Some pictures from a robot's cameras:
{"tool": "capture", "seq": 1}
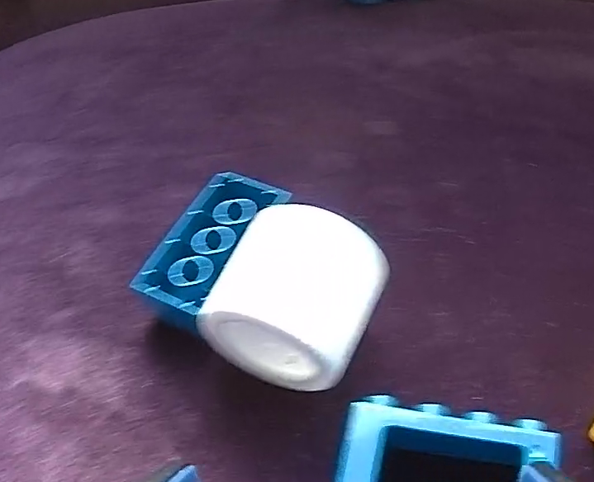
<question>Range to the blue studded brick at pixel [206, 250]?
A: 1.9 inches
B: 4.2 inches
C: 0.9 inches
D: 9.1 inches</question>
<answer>D</answer>
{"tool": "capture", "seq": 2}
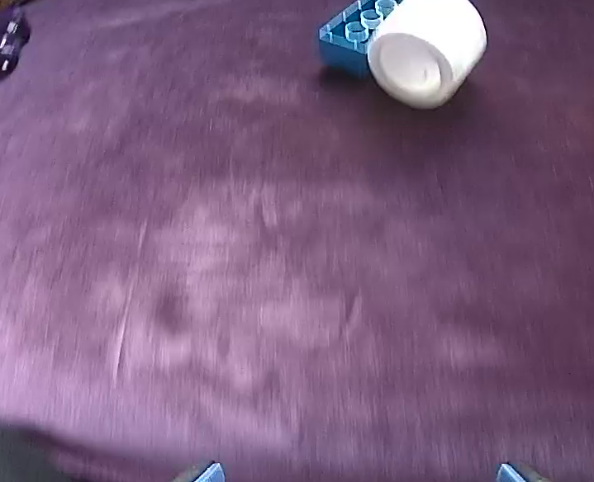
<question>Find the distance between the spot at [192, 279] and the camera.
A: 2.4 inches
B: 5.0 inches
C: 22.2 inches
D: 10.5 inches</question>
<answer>D</answer>
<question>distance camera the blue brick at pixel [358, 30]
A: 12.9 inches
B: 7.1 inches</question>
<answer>A</answer>
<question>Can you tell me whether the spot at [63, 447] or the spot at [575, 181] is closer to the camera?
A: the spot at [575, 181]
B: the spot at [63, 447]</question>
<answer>B</answer>
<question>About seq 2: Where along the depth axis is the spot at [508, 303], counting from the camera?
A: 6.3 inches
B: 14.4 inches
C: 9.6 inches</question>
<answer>C</answer>
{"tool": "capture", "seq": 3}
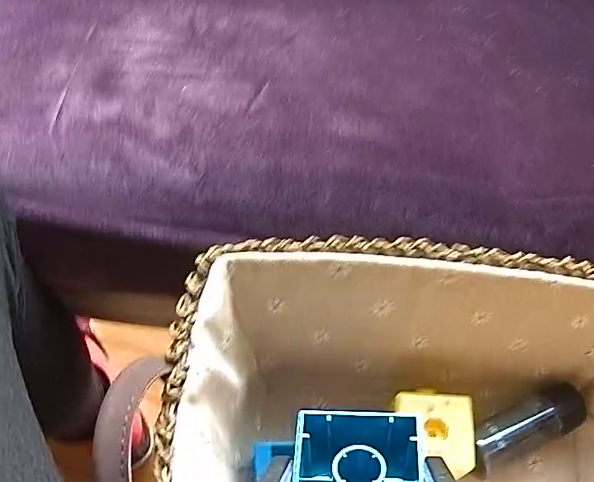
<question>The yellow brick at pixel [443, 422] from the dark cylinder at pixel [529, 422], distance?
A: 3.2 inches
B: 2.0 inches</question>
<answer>B</answer>
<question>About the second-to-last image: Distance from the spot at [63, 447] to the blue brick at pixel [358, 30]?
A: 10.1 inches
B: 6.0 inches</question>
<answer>A</answer>
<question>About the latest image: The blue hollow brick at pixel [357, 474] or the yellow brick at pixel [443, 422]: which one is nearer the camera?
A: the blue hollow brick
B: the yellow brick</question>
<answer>A</answer>
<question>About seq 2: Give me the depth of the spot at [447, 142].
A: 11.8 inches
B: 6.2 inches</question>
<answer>A</answer>
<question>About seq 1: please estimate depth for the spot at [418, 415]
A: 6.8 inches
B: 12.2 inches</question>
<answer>A</answer>
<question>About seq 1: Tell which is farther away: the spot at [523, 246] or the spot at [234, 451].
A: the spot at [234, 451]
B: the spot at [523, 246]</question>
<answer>B</answer>
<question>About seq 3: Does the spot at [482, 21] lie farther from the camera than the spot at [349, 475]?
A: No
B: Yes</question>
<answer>B</answer>
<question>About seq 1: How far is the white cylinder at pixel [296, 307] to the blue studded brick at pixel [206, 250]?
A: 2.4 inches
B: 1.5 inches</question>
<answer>A</answer>
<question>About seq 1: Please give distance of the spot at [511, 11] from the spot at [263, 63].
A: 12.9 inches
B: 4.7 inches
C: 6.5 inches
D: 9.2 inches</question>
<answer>C</answer>
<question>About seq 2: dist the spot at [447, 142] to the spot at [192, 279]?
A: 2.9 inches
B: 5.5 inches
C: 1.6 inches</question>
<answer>B</answer>
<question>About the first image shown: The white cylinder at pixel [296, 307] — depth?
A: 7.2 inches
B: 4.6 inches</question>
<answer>A</answer>
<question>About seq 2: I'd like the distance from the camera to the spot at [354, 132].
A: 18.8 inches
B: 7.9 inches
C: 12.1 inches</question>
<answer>C</answer>
